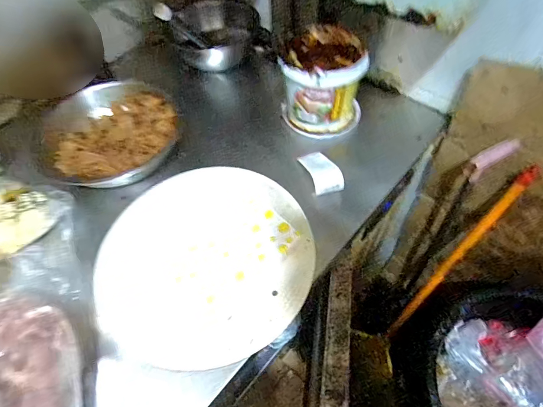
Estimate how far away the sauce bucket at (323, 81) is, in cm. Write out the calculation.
Edges: (323, 24), (323, 138)
Actual size ≈ 24.5 cm
Apparent size = 138 − 24 = 114 px
Focal length ≈ 350 px
Distance from the camera = focal length × actual size / apparent size = 350 × 24.5 / 114 = 75.2 cm
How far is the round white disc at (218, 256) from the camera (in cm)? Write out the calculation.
Edges: (93, 270), (315, 270)
Actual size ≈ 38.2 cm
Apparent size = 315 − 93 = 222 px
Distance from the camera = focal length × actual size / apparent size = 350 × 38.2 / 222 = 60.2 cm
